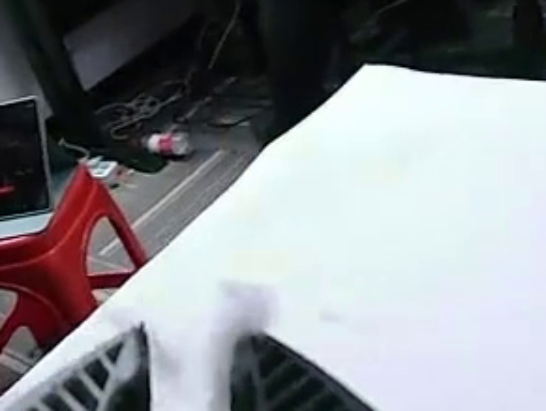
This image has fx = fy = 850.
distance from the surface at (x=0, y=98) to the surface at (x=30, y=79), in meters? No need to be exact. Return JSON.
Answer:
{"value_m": 0.11}
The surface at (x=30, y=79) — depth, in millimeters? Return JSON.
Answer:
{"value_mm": 2386}
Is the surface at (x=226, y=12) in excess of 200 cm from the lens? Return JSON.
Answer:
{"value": true}
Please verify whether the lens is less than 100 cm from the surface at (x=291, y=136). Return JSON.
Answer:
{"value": true}
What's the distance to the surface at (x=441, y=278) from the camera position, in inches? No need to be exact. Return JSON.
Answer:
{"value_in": 21}
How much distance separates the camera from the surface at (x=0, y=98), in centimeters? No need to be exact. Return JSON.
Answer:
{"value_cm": 232}
